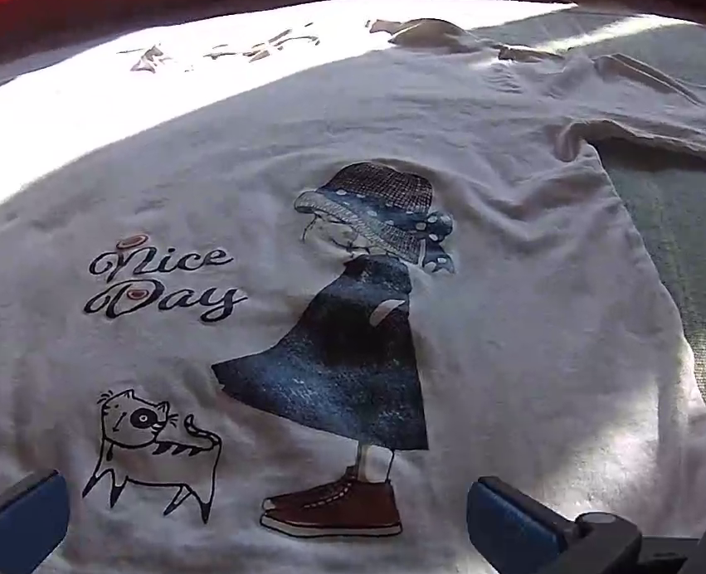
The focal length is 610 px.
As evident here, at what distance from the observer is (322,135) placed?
334mm

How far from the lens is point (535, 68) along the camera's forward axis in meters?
0.425

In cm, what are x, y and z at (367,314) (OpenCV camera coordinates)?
(0.5, 1.0, 22.5)

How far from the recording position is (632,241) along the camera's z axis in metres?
0.251

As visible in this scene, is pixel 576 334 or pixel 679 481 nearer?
pixel 679 481

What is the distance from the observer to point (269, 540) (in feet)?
0.526

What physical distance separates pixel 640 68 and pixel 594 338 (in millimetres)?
307

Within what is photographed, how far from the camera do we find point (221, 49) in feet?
1.655

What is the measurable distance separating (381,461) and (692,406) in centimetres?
10.8

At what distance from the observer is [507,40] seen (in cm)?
49.0

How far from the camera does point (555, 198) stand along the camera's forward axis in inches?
11.03

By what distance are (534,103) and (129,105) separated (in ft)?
0.915

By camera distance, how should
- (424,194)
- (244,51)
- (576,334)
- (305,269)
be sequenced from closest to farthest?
(576,334) → (305,269) → (424,194) → (244,51)

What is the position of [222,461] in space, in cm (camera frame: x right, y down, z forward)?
(-3.9, 5.3, 18.1)

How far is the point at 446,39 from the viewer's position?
0.464m

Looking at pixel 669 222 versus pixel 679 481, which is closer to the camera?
pixel 679 481

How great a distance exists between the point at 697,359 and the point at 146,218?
0.813 feet

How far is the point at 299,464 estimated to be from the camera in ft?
0.587

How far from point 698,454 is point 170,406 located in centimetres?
17.5

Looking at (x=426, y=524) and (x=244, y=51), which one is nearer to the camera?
(x=426, y=524)

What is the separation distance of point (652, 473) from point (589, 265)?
0.098 metres

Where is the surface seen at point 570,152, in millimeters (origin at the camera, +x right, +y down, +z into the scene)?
(118, -73, 314)

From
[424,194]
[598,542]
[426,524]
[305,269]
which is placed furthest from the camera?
[424,194]
